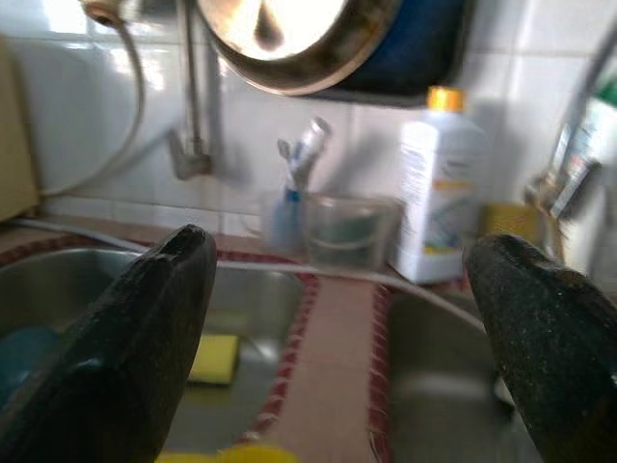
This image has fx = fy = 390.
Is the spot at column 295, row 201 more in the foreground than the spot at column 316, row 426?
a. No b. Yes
a. No

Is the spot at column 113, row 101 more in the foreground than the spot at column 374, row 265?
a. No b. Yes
a. No

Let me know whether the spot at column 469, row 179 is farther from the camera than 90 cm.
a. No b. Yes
a. No

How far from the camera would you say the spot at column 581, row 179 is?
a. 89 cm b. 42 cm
b. 42 cm

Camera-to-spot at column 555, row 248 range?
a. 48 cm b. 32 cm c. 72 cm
a. 48 cm

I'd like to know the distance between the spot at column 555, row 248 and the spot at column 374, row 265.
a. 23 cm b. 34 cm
a. 23 cm

